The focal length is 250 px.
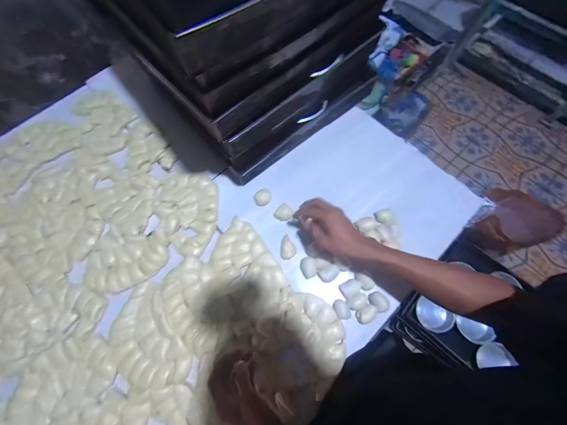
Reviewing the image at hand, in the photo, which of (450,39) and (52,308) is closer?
(52,308)

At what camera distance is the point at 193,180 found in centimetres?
59.8

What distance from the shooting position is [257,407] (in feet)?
1.073

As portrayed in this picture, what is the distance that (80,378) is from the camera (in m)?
0.462

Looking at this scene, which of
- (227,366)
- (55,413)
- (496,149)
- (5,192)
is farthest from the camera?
(496,149)

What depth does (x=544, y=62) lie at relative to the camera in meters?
1.864

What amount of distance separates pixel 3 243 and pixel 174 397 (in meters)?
0.505

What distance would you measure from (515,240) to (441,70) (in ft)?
5.216

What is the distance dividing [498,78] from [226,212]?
7.672 ft

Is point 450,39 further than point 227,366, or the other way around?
point 450,39

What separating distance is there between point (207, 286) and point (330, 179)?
1.454 feet

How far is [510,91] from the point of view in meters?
1.875

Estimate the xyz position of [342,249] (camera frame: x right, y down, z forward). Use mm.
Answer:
(103, 65, 434)

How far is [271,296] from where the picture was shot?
1.678ft

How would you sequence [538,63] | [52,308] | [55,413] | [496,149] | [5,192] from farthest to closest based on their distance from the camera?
1. [538,63]
2. [496,149]
3. [5,192]
4. [52,308]
5. [55,413]

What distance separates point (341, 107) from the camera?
0.642m

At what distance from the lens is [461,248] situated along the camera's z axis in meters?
1.155

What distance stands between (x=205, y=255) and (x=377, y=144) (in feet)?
1.710

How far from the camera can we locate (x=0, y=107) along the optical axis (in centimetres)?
87.2

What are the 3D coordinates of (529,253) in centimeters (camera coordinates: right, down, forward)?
(138.0, 23.0, 139.6)

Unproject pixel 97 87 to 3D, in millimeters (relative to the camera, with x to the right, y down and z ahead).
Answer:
(-531, -357, 709)

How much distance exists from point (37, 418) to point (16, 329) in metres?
0.170

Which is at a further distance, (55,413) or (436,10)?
(436,10)
